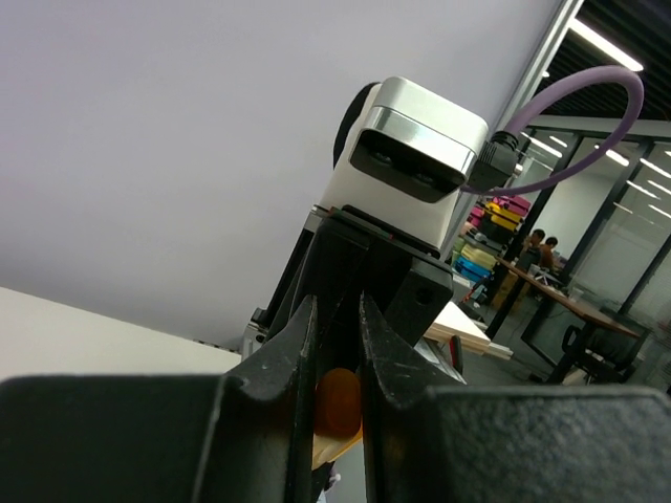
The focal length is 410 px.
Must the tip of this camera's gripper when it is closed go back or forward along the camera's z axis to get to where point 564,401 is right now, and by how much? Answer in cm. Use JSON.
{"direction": "back", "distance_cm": 11.5}

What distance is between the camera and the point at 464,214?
0.819 metres

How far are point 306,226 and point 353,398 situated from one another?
94mm

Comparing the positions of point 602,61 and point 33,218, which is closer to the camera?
point 33,218

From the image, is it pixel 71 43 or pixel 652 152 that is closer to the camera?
pixel 71 43

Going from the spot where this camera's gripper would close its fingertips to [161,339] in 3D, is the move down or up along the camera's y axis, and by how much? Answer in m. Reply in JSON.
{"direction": "down", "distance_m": 0.130}

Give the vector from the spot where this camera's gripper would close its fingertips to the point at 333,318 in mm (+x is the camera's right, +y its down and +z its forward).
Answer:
(-2, 8, 20)

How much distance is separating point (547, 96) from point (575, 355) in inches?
161.16

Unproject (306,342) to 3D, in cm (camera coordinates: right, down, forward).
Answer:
(-0.9, 2.2, 10.1)

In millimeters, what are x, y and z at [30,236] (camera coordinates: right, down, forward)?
(-531, -28, 695)

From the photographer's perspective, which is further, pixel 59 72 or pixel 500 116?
pixel 500 116

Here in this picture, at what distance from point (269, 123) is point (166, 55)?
0.617 ft

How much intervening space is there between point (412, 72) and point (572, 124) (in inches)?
212.80

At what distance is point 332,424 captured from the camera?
10.9cm

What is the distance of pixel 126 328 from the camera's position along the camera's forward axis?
690 millimetres

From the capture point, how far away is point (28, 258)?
70.6 cm

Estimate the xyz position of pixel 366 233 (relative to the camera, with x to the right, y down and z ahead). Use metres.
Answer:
(0.010, -0.008, 0.168)

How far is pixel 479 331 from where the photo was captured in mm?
1259

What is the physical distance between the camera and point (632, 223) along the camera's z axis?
4449 millimetres

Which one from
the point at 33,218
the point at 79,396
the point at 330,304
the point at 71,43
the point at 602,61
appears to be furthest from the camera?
the point at 602,61

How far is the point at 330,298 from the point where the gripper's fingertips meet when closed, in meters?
0.017

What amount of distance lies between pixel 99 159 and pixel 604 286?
5021mm

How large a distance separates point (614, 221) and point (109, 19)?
206.93 inches

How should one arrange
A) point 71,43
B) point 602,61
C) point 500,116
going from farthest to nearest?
point 602,61 → point 500,116 → point 71,43

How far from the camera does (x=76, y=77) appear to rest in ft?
2.065

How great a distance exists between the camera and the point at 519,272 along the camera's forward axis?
3.733 meters

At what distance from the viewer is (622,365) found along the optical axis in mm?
3752
